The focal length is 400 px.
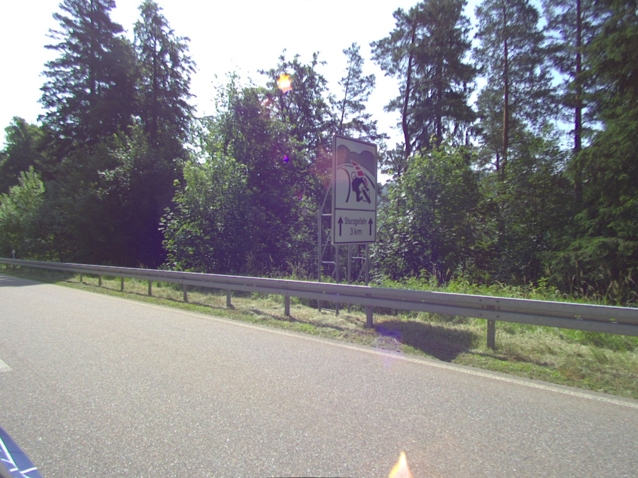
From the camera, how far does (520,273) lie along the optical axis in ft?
62.1

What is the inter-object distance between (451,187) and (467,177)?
120 centimetres

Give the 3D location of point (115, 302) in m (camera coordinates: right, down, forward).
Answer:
(-5.46, 1.67, 10.60)

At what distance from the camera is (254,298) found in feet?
35.8

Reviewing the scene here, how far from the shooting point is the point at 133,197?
76.7 ft

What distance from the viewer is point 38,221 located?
27.7 metres

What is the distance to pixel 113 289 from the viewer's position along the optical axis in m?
13.4

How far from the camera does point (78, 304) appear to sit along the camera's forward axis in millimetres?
10210

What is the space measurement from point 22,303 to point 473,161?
562 inches

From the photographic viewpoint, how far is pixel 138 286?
13.3 meters

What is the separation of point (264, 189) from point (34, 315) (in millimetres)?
13041

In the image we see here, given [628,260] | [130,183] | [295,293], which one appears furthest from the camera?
[130,183]

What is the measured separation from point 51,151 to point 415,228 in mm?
36831

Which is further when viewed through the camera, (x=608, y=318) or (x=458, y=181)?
(x=458, y=181)

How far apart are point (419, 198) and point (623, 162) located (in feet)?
19.4

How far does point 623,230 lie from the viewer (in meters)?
12.6

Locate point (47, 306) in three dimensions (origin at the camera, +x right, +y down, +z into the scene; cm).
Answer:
(-693, 167, 1005)

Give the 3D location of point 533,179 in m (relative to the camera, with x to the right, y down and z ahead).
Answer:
(10.02, -2.71, 18.77)

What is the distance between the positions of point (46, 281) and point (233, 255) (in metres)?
8.47

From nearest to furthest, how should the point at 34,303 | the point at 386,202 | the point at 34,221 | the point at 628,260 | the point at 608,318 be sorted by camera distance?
the point at 608,318 < the point at 34,303 < the point at 628,260 < the point at 34,221 < the point at 386,202

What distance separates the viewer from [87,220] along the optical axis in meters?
23.0

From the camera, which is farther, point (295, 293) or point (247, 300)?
point (247, 300)

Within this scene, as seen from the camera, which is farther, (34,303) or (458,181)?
(458,181)
